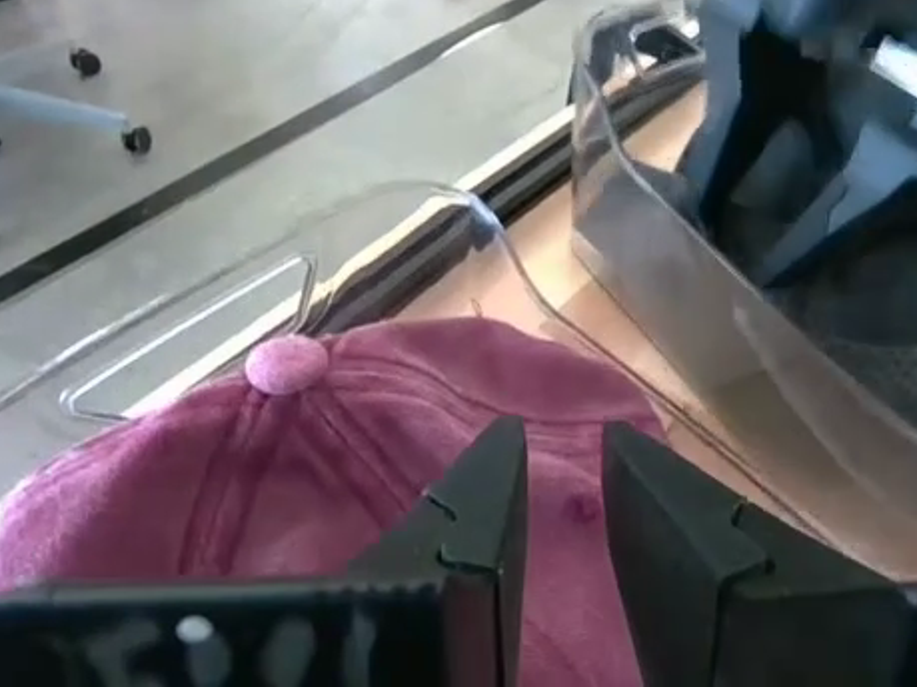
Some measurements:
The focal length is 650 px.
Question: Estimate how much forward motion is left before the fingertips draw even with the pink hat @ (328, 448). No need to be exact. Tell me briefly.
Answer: The pink hat @ (328, 448): 1in.

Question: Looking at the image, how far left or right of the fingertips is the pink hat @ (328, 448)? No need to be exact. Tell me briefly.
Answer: About 2in to the left, I think.

